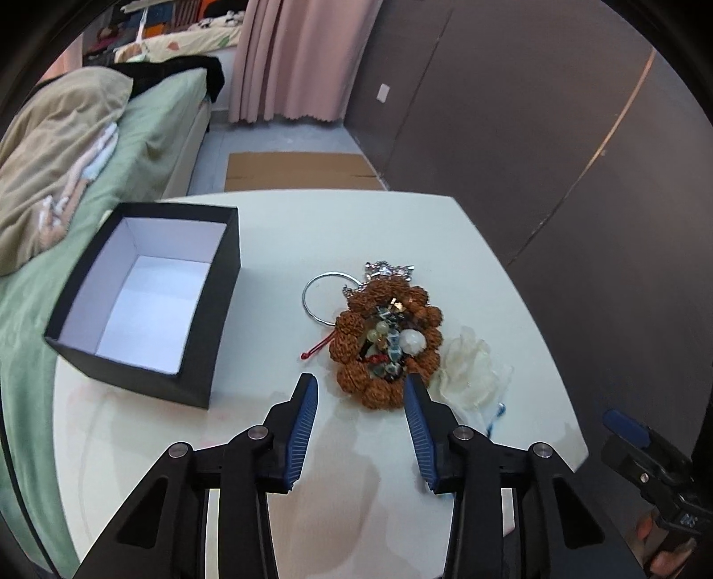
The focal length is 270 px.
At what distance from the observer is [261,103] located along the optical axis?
114.0cm

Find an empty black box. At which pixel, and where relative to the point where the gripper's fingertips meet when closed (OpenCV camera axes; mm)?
(213, 321), offset (-85, -28, 15)

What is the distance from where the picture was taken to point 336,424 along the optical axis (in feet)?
0.522

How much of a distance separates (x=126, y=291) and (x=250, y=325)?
11.3 cm

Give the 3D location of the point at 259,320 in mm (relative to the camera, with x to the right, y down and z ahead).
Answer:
(-70, 7, 184)

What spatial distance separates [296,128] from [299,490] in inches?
66.86

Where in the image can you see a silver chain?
(387, 268)

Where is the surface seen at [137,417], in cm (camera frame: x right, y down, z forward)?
(-13.8, 6.8, 12.0)

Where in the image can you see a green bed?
(133,147)

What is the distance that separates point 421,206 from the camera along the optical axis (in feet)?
1.020

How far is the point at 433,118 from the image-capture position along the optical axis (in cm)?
77.5

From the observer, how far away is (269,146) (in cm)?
114.7

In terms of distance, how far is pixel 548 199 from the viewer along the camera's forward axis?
0.484 m

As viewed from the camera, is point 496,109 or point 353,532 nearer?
point 353,532

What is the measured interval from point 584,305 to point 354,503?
0.587 m

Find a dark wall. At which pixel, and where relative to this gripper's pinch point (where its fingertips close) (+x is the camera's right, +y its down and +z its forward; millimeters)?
[557,134], offset (455, -436, 273)

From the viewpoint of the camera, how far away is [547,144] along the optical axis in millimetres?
439

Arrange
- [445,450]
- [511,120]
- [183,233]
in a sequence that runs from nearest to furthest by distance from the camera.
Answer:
1. [445,450]
2. [183,233]
3. [511,120]

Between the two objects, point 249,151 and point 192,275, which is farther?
point 249,151

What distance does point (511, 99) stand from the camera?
478 millimetres

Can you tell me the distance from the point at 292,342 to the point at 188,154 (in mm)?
866

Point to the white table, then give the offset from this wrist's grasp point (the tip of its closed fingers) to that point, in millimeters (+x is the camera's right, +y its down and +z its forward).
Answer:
[356, 490], offset (-1, 73, 7)

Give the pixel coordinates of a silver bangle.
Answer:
[304, 296]
